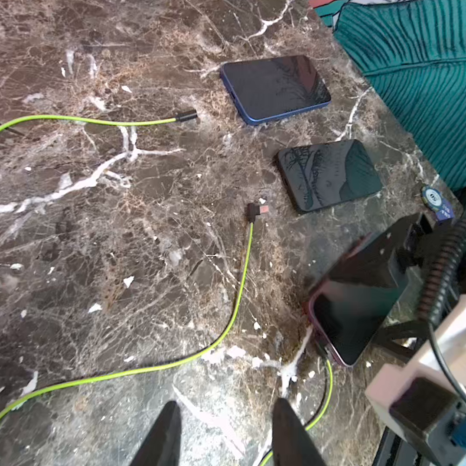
<question>how far ahead along the gripper direction is the black phone seen at (329, 175)</question>
<answer>27 cm</answer>
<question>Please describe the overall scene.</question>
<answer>Several dark-screened phones and bright yellow-green cables rest on a brown marbled surface with white veins. A black gripper-like device holds or touches one of the phones at the right, while two dark fingertips appear at the bottom edge. Ribbed teal fabric is visible in the upper right corner.</answer>
<question>sideways and vertical correction to aim the gripper at the black phone seen at (329, 175)?</question>
<answer>right 12 cm / up 1 cm</answer>
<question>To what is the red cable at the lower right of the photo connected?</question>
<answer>The cable is green, and it is connected to a phone.</answer>
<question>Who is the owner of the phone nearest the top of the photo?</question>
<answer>The owner of that phone cannot be determined from the photo.</answer>
